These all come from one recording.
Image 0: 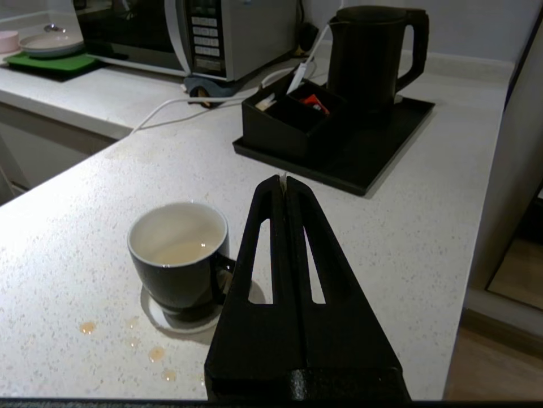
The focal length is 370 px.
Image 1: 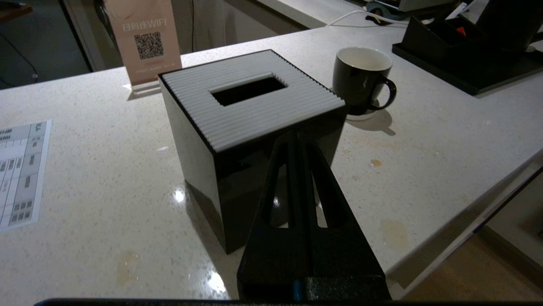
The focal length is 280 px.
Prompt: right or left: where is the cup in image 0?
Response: left

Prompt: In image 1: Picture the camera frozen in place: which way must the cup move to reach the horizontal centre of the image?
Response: left

